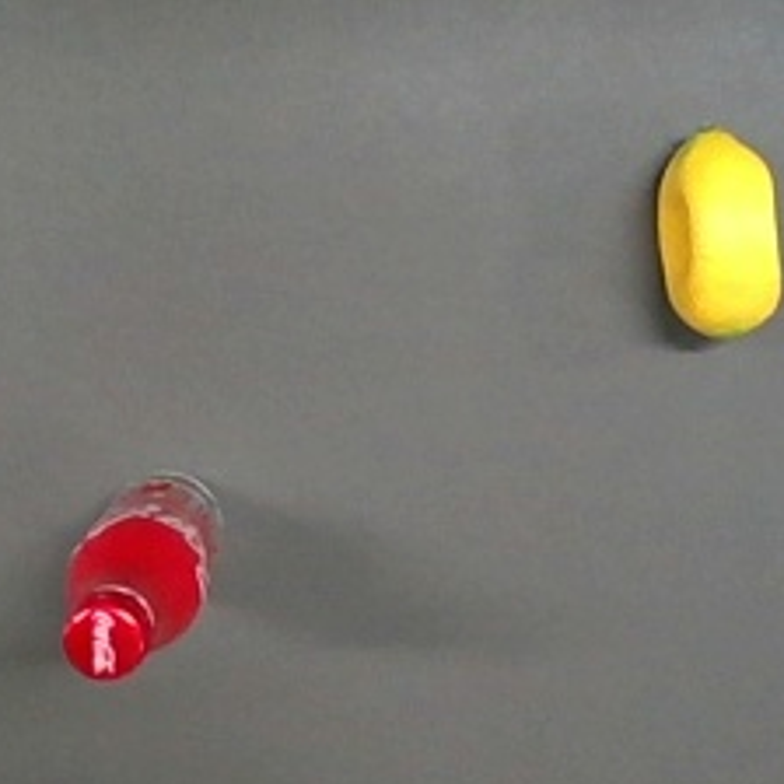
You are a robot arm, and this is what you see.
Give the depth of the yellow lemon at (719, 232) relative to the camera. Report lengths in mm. about 549 mm
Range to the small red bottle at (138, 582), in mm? about 472 mm
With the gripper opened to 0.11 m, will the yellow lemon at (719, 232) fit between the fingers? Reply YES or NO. YES
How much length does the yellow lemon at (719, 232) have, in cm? about 8.9 cm
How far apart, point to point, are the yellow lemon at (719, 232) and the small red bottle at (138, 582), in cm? about 27.6 cm
